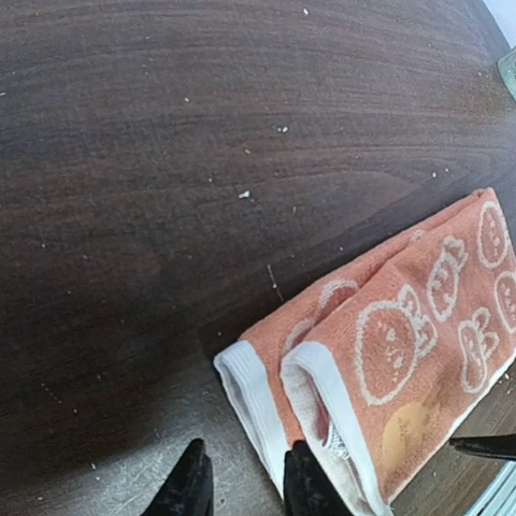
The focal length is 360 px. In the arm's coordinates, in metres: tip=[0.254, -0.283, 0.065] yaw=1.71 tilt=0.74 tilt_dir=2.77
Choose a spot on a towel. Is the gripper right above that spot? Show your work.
Towel: at (370, 366)
Going straight down, the gripper lands at: (193, 417)
Error right in the picture ≈ 0.069 m
Error up in the picture ≈ 0.022 m
Picture right, in the arm's axes = (cos(yaw), sin(yaw)) = (cos(1.71), sin(1.71)) = (-0.139, 0.990)
Picture up, in the arm's axes = (-sin(yaw), cos(yaw)) = (-0.990, -0.139)
Move = error right × picture right + error up × picture up = 0.069 × (-0.139, 0.990) + 0.022 × (-0.990, -0.139) = (-0.031, 0.065) m
New position = tip + move = (0.254, -0.283) + (-0.031, 0.065) = (0.223, -0.218) m
Length of the move = √((-0.031)² + 0.065²) = 0.072 m
Lined up (within 0.02 m)? 0.072 ≥ 0.02, so no
